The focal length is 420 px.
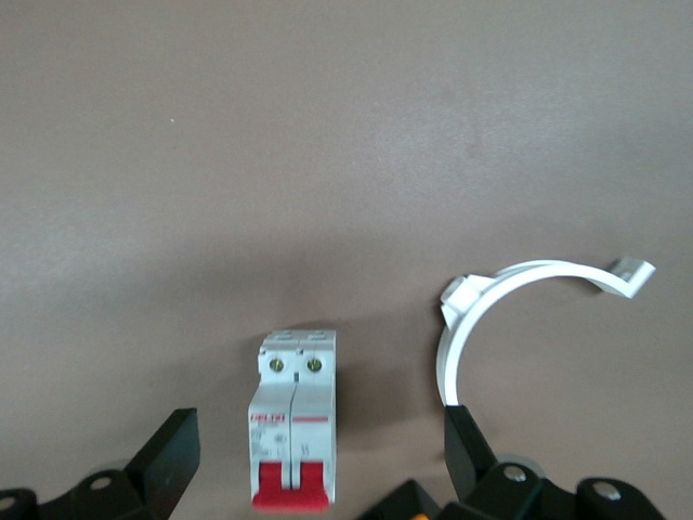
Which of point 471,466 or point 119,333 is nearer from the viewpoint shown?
point 471,466

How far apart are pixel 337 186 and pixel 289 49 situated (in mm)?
75

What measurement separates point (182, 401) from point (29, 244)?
122 mm

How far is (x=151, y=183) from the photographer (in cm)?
22.7

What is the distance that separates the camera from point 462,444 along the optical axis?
0.12 m

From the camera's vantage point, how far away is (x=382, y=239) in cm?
23.1

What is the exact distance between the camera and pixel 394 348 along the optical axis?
0.781 ft

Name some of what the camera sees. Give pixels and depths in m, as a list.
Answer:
- circuit breaker [296, 417]: 0.176 m

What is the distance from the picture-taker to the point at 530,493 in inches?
3.80

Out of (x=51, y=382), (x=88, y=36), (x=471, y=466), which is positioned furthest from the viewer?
(x=51, y=382)

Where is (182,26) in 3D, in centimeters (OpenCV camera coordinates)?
(-8.7, -12.3, 21.7)

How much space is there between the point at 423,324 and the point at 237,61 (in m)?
0.17

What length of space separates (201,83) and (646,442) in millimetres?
324

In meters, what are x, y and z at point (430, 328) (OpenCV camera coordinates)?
(0.046, 0.038, 0.237)

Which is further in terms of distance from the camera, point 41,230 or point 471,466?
point 41,230

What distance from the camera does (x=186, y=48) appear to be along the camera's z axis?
218mm

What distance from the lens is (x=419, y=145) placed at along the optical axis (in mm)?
224

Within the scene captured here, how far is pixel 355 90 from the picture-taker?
22.1 cm
